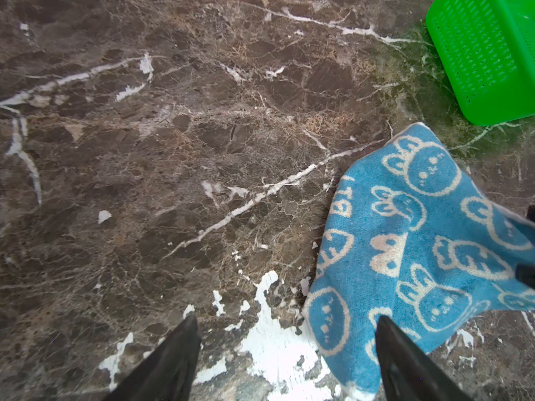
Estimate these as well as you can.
How much higher or lower than the tool line is the green basket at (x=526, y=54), as seen by the wrist camera? Report lengths in millimeters.
110 up
Tell me the sideways offset of the blue towel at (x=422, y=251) relative to the end effector. Report lengths in millimeters.
133 right
Could you work out how far sideways the hand must move to line up with the green basket? Report lengths in millimeters.
267 right
Forward gap along the gripper's pointing direction between gripper tips and the blue towel? Report lengths in millimeters. Just the number.
108
How much reach is still needed along the approach axis to get level with the green basket? Report lengths in millimeters. Just the number.
221
